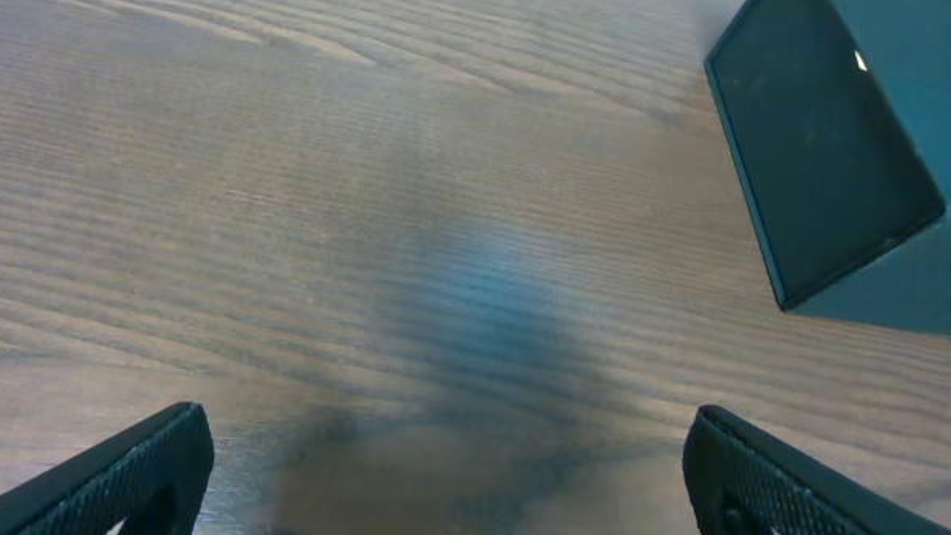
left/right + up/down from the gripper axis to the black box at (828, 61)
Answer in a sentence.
Aligning the claw with the black box at (828, 61) in the gripper frame takes 17.4 centimeters right and 4.6 centimeters up.
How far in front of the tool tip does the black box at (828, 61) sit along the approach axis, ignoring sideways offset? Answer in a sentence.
Along the tool axis, the black box at (828, 61) sits beyond the tool tip by 17.6 centimeters.
